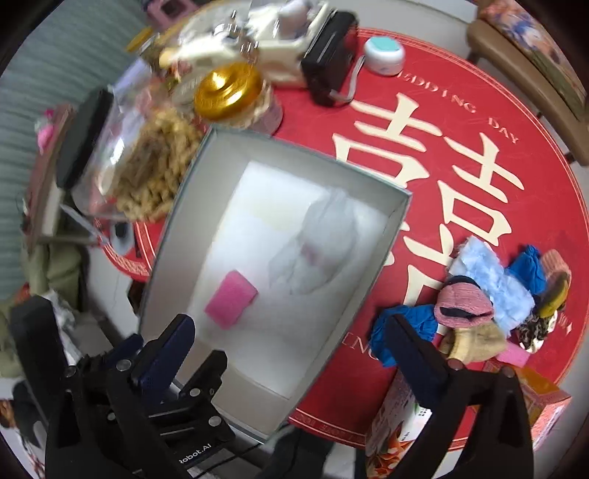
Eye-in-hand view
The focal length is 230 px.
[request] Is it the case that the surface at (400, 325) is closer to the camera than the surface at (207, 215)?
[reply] yep
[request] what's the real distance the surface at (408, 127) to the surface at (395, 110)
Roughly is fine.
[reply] 3cm
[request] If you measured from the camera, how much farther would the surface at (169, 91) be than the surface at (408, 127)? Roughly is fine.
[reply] 4cm
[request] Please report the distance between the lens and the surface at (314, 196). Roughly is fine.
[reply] 27cm
